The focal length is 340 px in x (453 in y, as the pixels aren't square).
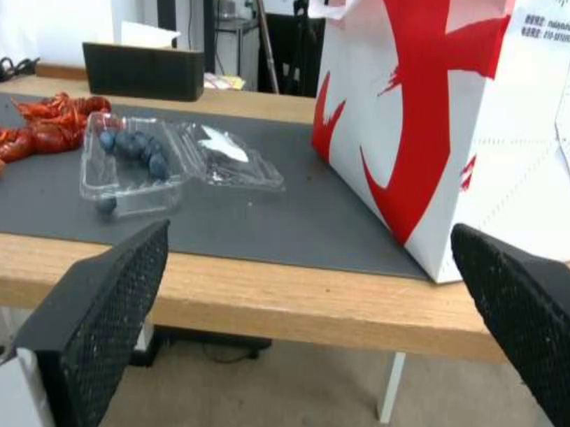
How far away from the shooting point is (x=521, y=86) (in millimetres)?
242

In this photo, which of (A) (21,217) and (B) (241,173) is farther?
(B) (241,173)

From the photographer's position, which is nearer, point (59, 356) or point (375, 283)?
point (59, 356)

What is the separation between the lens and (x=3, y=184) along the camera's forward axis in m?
0.369

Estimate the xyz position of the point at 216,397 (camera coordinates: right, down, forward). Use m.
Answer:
(-0.229, 0.461, 1.122)

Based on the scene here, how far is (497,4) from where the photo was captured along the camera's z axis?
0.217 metres

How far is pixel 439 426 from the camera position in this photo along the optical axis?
111.0 centimetres

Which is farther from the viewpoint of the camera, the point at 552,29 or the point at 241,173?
the point at 241,173

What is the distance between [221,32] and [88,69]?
1211 millimetres

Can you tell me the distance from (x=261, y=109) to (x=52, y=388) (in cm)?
68.2

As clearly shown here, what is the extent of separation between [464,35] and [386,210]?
13.9 cm

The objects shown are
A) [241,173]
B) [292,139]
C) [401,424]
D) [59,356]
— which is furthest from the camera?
[401,424]

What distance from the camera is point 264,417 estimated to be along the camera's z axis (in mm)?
1083

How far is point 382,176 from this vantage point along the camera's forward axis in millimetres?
337

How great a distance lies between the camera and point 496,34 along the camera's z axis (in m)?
0.220

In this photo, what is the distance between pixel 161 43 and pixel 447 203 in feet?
2.141

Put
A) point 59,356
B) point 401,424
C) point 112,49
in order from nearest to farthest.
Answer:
point 59,356 < point 112,49 < point 401,424

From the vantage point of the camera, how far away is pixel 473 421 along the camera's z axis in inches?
44.78

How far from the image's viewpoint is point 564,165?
0.285 meters

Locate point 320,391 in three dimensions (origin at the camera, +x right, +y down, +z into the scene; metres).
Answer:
(0.122, 0.462, 1.171)

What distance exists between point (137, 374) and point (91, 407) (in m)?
1.245

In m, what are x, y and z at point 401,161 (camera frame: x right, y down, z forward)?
(0.105, -0.036, 0.310)

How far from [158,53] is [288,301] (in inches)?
22.80
